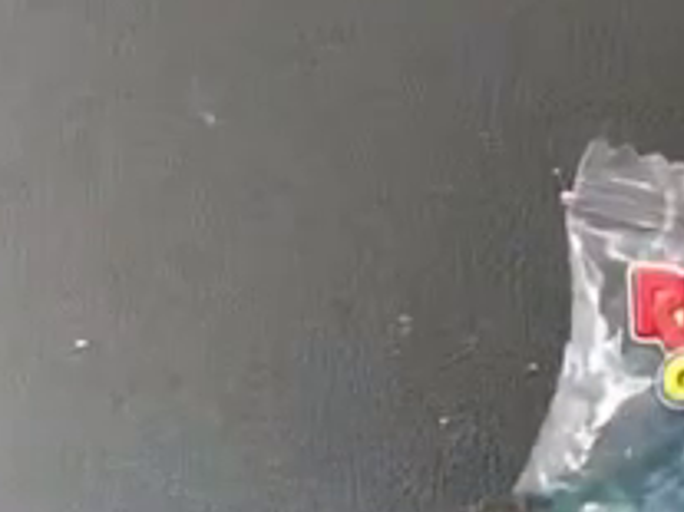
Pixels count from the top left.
- estimated depth of point column 299, row 120: 10.7cm
- point column 365, row 206 → point column 649, row 404 length: 3.3cm
- point column 295, row 289 distance from viewpoint: 10.7cm
- camera range to point column 365, row 206: 10.5cm
- point column 295, row 232 distance from lens: 10.7cm
- distance camera to point column 180, row 107: 11.1cm
